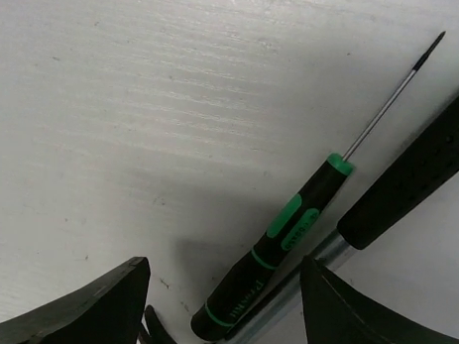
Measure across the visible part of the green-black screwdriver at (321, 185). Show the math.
Actual span ~ 14.8 cm
Edges: (201, 337), (444, 33)
Span in pixels = sqrt((444 - 201)**2 + (337 - 33)**2) = 389 px
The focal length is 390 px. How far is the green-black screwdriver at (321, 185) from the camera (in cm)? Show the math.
Depth = focal length * actual span / span in pixels = 390 * 14.8 / 389 = 14.8 cm
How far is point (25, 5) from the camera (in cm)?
13.7
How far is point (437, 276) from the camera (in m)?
0.161
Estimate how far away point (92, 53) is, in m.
0.141
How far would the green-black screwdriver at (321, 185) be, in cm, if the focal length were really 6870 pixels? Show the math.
Depth = focal length * actual span / span in pixels = 6870 * 14.8 / 389 = 261.4 cm
